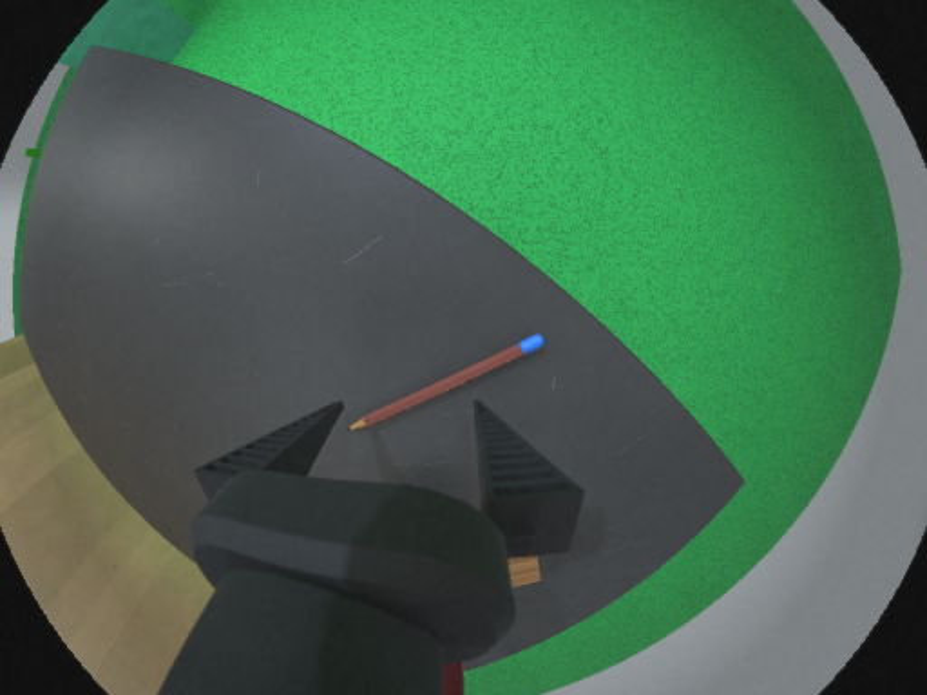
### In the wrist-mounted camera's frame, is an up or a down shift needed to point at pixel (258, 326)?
Up

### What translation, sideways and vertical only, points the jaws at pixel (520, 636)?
11.5 cm to the right; 41.3 cm down

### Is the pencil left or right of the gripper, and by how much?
2.5 cm to the right

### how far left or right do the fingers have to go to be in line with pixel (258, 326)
10.5 cm to the left

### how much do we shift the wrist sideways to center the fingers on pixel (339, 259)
4.1 cm to the left

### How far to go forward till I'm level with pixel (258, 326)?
2.3 cm

